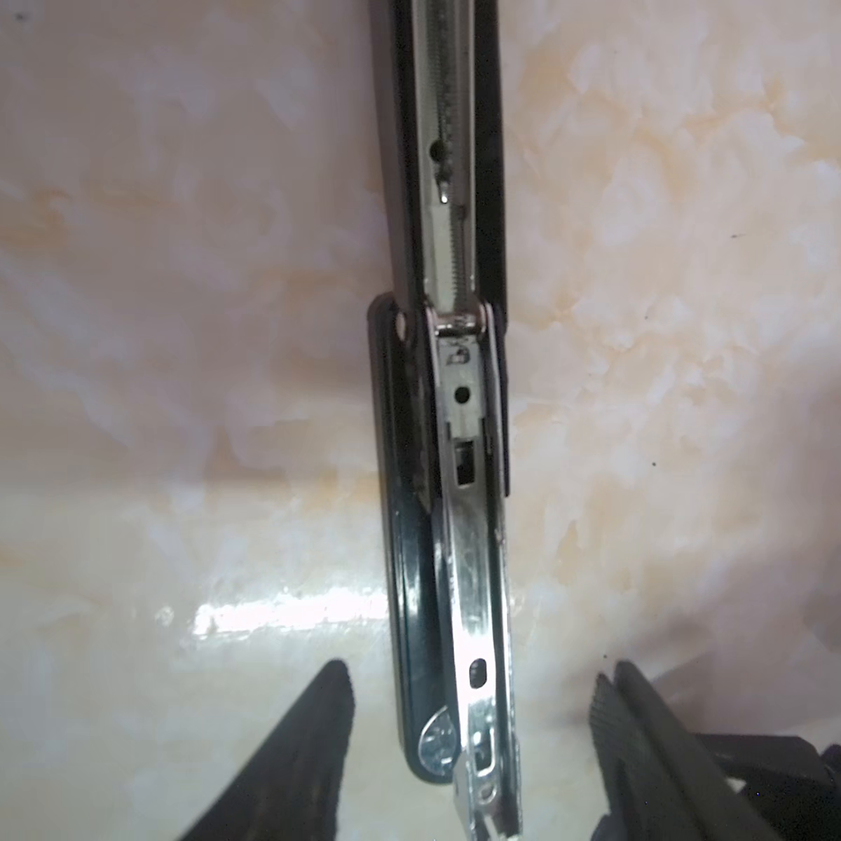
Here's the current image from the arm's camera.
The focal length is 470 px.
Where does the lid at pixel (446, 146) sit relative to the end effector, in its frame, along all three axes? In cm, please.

left by 0.5; up by 9.1; forward by 4.9

